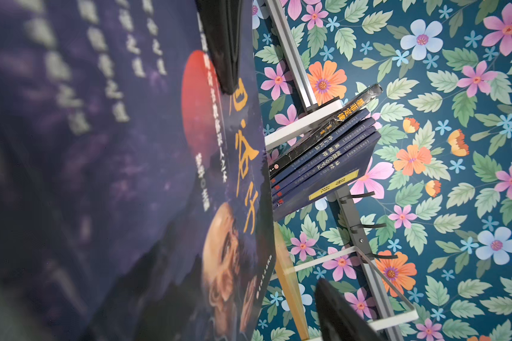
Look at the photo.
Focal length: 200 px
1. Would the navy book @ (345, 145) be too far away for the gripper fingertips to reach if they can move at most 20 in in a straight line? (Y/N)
N.
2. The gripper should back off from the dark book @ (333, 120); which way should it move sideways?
Left.
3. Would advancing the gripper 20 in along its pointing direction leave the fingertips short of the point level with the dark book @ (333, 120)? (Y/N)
N.
